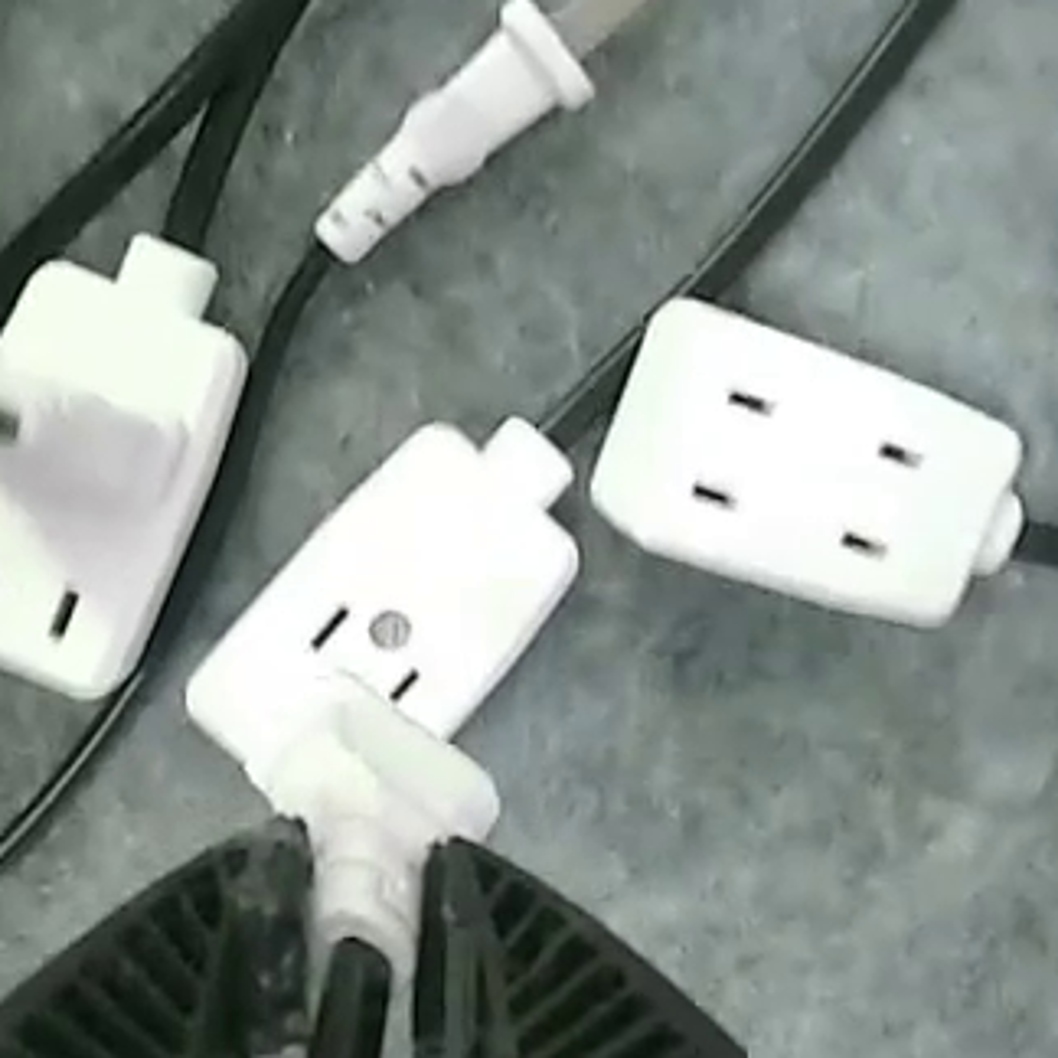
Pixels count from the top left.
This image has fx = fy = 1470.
Work out how long the white plug at <778, 462> is.
2.2 inches.

Where along the depth axis is the white plug at <778, 462>, counting from the camera?
7.2 inches.

Quick one: is the white plug at <778, 462> under 2 inches wide? Yes or no?
Yes.

